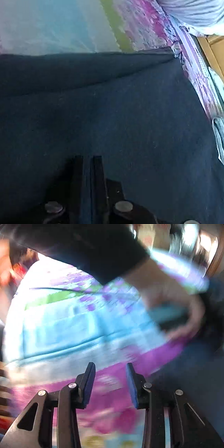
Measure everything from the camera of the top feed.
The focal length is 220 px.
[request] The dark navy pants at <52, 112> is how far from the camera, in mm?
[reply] It's roughly 114 millimeters from the lens.
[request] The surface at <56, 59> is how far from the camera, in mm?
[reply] It's roughly 124 millimeters from the lens.
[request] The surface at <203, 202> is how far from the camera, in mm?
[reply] It's roughly 217 millimeters from the lens.
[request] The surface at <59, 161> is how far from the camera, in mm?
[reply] It's roughly 108 millimeters from the lens.
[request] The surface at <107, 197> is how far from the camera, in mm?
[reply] It's roughly 86 millimeters from the lens.
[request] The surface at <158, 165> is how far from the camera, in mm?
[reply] It's roughly 179 millimeters from the lens.
